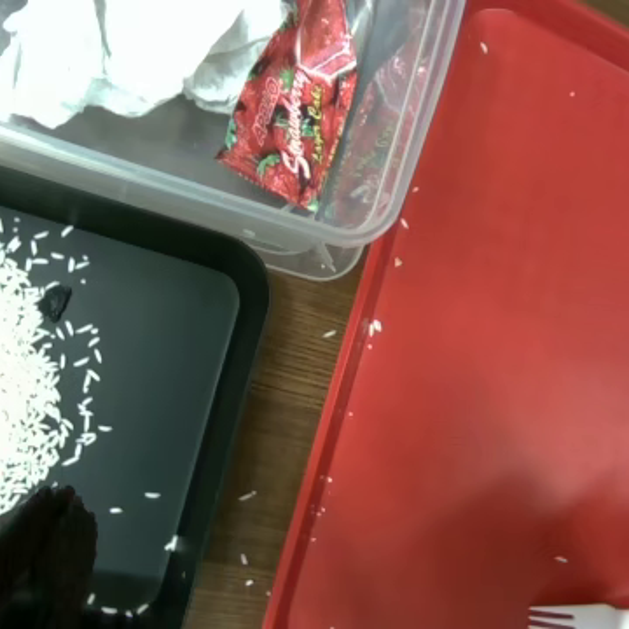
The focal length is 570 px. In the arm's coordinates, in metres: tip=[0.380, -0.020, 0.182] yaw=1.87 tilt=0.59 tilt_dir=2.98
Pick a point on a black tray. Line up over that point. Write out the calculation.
Black tray: pixel (175, 296)
Going straight down, the gripper lands at: (250, 409)
Gap right in the image ~ -0.037 m
Gap up in the image ~ 0.054 m
Image right, in the arm's axes = (cos(yaw), sin(yaw)) = (cos(1.87), sin(1.87)) = (-0.295, 0.956)
Image up, in the arm's axes = (-sin(yaw), cos(yaw)) = (-0.956, -0.295)
Move = gap right * image right + gap up * image up = -0.037 * (-0.295, 0.956) + 0.054 * (-0.956, -0.295) = (-0.041, -0.051) m
New position = tip + move = (0.380, -0.020) + (-0.041, -0.051) = (0.339, -0.071) m
Length of the move = sqrt((-0.041)**2 + (-0.051)**2) = 0.065 m
Lined up before moving (within 0.02 m)? 0.065 >= 0.02, so no
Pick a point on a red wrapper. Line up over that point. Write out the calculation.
Red wrapper: pixel (296, 98)
Going straight down, the gripper lands at: (250, 409)
Gap right in the image ~ 0.016 m
Gap up in the image ~ 0.150 m
Image right, in the arm's axes = (cos(yaw), sin(yaw)) = (cos(1.87), sin(1.87)) = (-0.295, 0.956)
Image up, in the arm's axes = (-sin(yaw), cos(yaw)) = (-0.956, -0.295)
Move = gap right * image right + gap up * image up = 0.016 * (-0.295, 0.956) + 0.150 * (-0.956, -0.295) = (-0.148, -0.029) m
New position = tip + move = (0.380, -0.020) + (-0.148, -0.029) = (0.232, -0.049) m
Length of the move = sqrt((-0.148)**2 + (-0.029)**2) = 0.151 m
Lined up before moving (within 0.02 m)? 0.151 >= 0.02, so no
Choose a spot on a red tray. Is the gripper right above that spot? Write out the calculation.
Red tray: pixel (586, 282)
Going straight down, the gripper lands at: (250, 409)
Gap right in the image ~ 0.195 m
Gap up in the image ~ 0.071 m
Image right, in the arm's axes = (cos(yaw), sin(yaw)) = (cos(1.87), sin(1.87)) = (-0.295, 0.956)
Image up, in the arm's axes = (-sin(yaw), cos(yaw)) = (-0.956, -0.295)
Move = gap right * image right + gap up * image up = 0.195 * (-0.295, 0.956) + 0.071 * (-0.956, -0.295) = (-0.125, 0.165) m
New position = tip + move = (0.380, -0.020) + (-0.125, 0.165) = (0.255, 0.145) m
Length of the move = sqrt((-0.125)**2 + 0.165**2) = 0.207 m
Lined up (within 0.02 m)? 0.207 >= 0.02, so no
